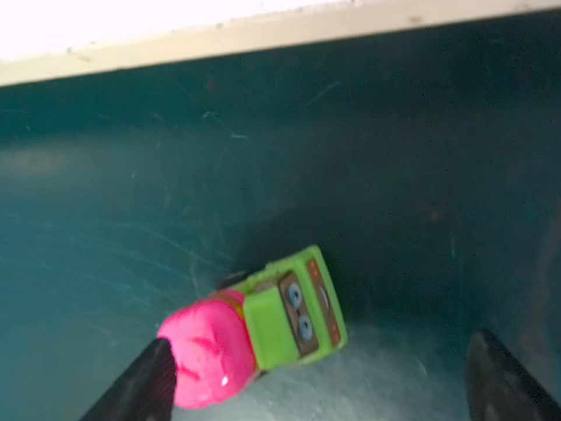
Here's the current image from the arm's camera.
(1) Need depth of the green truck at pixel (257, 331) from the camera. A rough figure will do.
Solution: 12 centimetres.
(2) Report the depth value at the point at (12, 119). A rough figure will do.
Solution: 19 centimetres.
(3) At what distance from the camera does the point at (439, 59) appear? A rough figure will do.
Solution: 13 centimetres.
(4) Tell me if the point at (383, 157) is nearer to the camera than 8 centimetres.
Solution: No.
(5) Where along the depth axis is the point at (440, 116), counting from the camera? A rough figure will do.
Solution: 13 centimetres.
